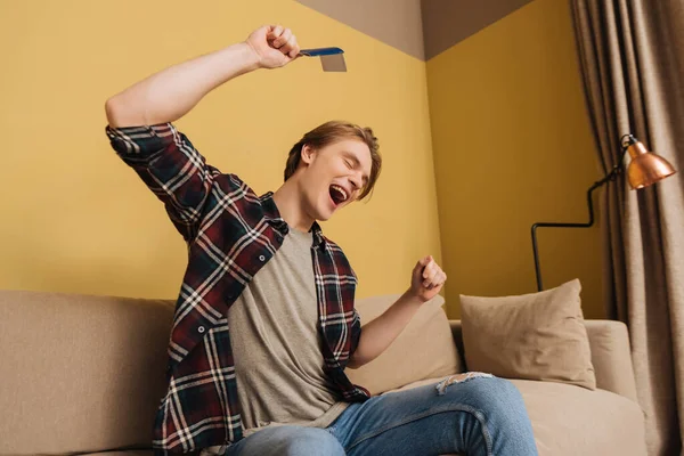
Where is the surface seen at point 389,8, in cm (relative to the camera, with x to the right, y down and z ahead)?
(27, -127, 276)

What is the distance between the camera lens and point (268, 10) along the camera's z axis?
2.07 metres

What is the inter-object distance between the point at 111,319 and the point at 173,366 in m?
0.28

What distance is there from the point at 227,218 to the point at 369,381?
84 cm

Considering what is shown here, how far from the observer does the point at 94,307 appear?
3.54 ft

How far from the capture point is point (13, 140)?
1325mm

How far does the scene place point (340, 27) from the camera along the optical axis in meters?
2.40

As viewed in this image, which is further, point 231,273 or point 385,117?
point 385,117

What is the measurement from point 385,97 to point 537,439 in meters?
1.93

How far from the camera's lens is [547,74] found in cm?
235

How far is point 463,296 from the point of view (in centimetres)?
191

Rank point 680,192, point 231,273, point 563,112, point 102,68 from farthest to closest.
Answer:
point 563,112
point 680,192
point 102,68
point 231,273

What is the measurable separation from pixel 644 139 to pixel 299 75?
146 centimetres

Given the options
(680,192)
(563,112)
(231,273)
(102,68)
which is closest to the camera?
(231,273)

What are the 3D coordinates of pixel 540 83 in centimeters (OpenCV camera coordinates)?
(99, -72, 238)

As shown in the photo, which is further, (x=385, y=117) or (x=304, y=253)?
(x=385, y=117)

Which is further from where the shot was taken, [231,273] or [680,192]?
[680,192]

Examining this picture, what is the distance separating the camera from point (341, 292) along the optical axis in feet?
3.71

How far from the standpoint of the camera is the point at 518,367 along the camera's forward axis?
1.64 m

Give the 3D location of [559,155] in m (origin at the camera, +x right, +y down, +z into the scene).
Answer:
(1.05, -0.35, 2.30)

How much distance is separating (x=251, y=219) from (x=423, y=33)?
2.42 metres

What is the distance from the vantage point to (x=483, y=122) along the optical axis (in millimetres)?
2623

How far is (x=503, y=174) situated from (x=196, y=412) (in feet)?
6.81
